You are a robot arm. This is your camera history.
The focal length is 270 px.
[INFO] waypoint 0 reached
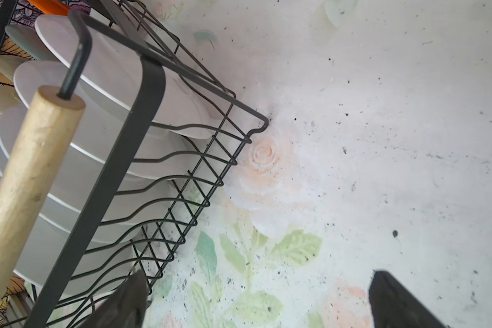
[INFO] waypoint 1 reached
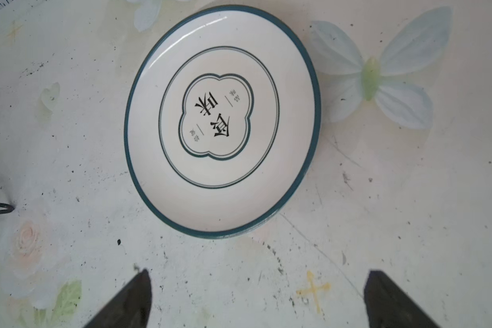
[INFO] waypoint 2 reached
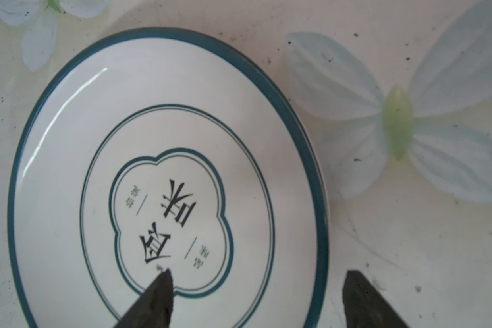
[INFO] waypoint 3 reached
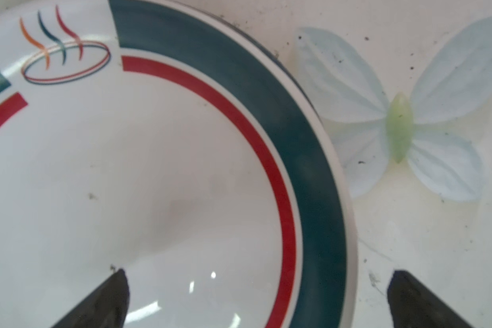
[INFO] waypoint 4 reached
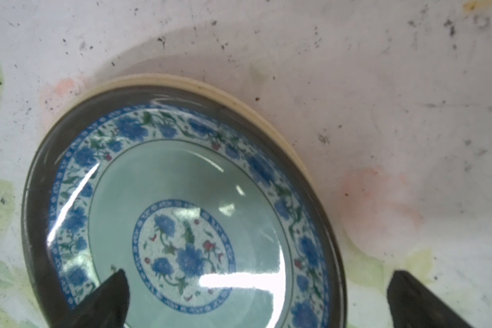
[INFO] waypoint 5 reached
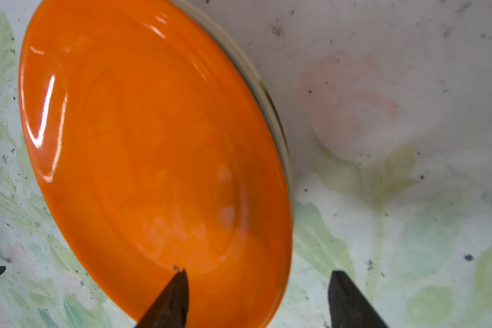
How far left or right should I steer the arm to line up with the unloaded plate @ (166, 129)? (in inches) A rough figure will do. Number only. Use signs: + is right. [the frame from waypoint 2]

-2

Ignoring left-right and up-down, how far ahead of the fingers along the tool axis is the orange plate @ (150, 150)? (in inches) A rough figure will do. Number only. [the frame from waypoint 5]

2

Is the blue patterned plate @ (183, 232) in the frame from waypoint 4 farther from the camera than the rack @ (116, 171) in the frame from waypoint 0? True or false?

false

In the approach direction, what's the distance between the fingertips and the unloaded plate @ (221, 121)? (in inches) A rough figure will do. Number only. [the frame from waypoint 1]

6

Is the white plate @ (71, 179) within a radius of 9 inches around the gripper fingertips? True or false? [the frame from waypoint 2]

true

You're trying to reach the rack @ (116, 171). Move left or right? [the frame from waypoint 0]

left

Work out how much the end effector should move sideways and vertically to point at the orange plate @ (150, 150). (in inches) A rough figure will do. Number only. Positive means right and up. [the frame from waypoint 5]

(-2, 1)

